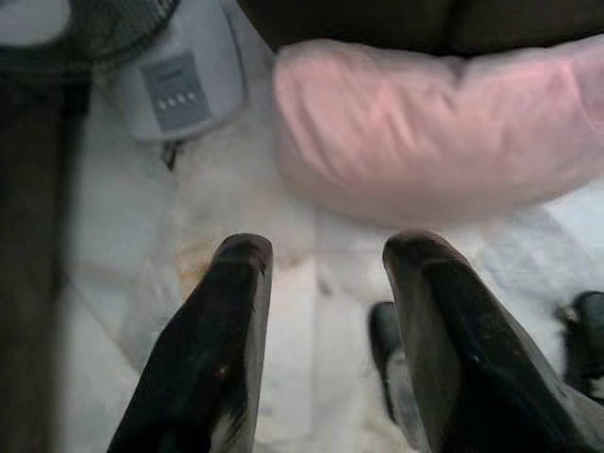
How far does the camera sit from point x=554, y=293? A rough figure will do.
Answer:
591 mm
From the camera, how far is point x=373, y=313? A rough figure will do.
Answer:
625 mm
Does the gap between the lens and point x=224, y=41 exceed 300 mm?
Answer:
Yes
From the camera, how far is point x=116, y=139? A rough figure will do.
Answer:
768 mm
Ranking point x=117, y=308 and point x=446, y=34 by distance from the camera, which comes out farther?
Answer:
Point x=117, y=308
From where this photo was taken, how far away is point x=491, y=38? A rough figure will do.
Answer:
333 mm
